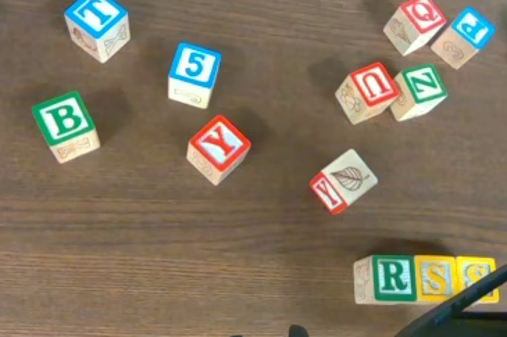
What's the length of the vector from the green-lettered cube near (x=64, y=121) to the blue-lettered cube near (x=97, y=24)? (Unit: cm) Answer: about 7.4 centimeters
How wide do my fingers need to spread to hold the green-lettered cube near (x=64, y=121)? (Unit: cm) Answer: about 2.9 centimeters
